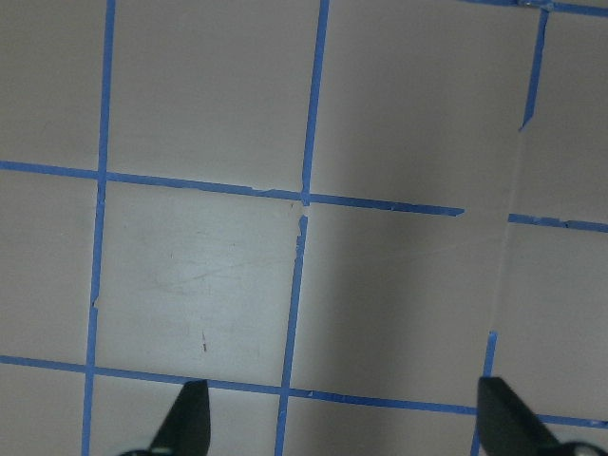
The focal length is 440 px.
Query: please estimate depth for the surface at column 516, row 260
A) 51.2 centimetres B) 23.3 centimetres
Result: A
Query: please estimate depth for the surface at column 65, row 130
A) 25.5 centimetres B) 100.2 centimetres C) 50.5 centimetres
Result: C
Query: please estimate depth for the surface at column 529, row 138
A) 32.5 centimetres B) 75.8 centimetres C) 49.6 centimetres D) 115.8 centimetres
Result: C
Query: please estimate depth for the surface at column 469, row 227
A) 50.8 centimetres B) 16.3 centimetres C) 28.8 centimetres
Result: A
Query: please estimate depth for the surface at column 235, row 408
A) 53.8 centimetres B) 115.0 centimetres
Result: A
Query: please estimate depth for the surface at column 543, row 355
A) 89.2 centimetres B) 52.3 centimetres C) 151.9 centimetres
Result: B
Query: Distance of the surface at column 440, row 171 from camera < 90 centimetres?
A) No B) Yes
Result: B
